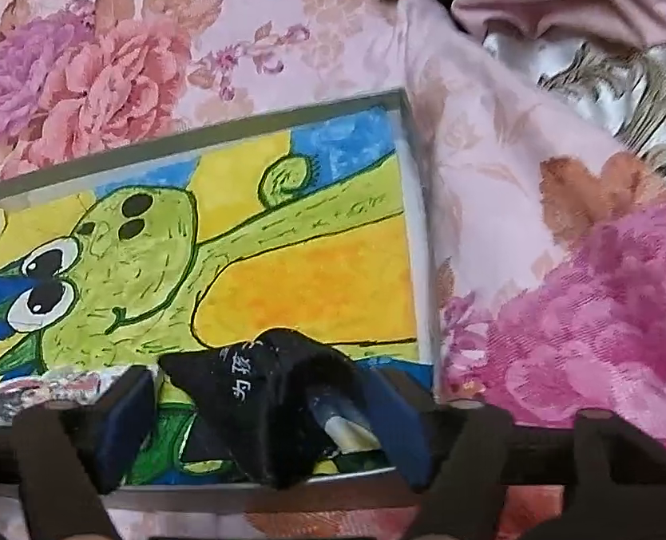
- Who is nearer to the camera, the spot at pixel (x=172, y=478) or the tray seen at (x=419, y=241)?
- The spot at pixel (x=172, y=478) is closest.
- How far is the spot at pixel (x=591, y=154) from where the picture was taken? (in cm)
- Maybe 24.6 centimetres.
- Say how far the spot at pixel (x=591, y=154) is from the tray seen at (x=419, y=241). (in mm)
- It comes to 99 millimetres.
